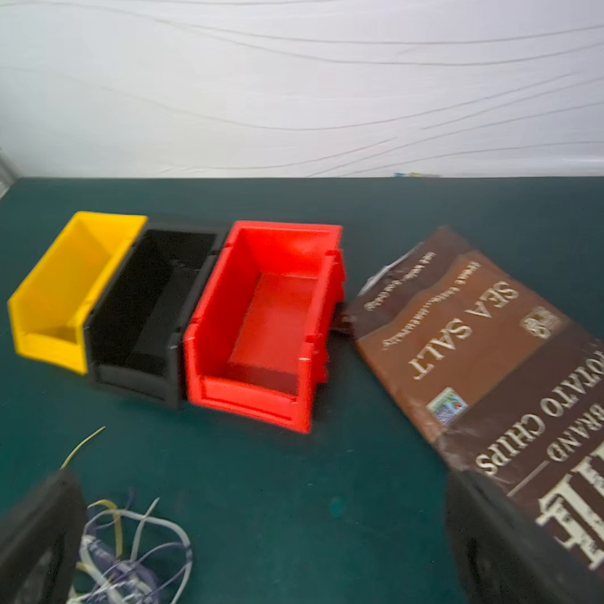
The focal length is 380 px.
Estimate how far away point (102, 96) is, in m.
0.640
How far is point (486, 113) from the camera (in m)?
0.452
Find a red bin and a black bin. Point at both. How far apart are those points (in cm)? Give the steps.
Red bin: at (262, 317), depth ≈ 44.2 cm
Black bin: at (134, 329), depth ≈ 46.7 cm
Offset in the image plane ≈ 15.8 cm
Depth offset = 46.7 - 44.2 = 2.5 cm
Straight-line distance = sqrt(offset in the image plane^2 + depth offset^2) = sqrt(15.8^2 + 2.5^2) = 16.0 cm
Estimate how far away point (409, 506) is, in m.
0.307
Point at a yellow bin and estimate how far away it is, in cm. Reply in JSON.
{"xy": [51, 303], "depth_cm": 49.6}
